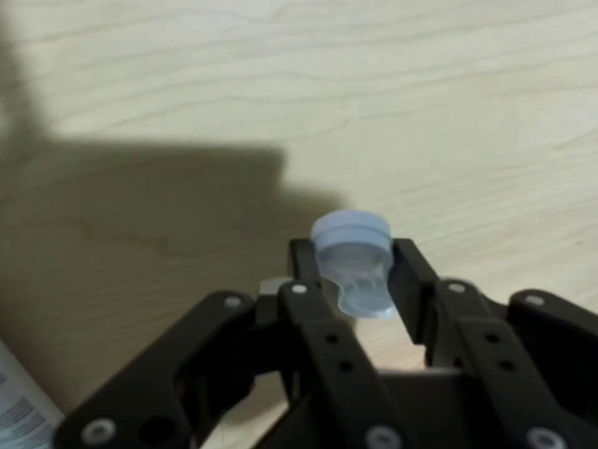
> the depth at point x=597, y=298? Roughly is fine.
Judging by eye, point x=597, y=298 is 0.27 meters from the camera.
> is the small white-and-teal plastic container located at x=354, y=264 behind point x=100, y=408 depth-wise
yep
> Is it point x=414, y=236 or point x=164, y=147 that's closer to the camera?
For point x=414, y=236 versus point x=164, y=147, closer to the camera is point x=164, y=147.
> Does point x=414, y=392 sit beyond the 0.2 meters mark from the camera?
nope
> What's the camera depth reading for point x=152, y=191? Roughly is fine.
Along the camera's viewing axis, point x=152, y=191 is 0.16 meters out.
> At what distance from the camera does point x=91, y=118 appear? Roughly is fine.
Point x=91, y=118 has a depth from the camera of 0.14 meters.
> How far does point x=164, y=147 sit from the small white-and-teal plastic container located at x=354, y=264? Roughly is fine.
The distance from the small white-and-teal plastic container located at x=354, y=264 to point x=164, y=147 is 0.08 meters.
